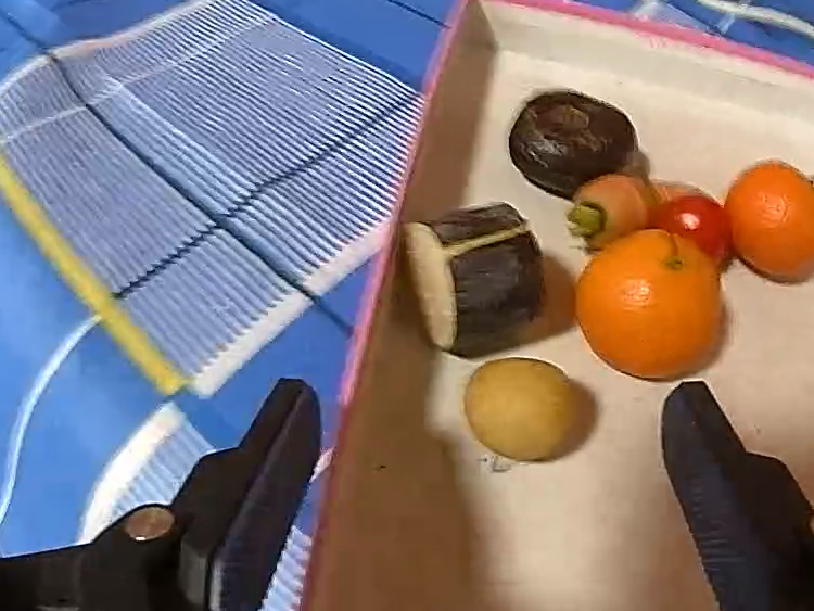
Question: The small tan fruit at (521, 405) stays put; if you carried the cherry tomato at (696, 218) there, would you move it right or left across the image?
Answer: left

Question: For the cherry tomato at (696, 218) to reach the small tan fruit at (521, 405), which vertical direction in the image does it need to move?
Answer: down

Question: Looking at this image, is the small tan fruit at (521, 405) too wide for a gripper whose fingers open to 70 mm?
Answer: no

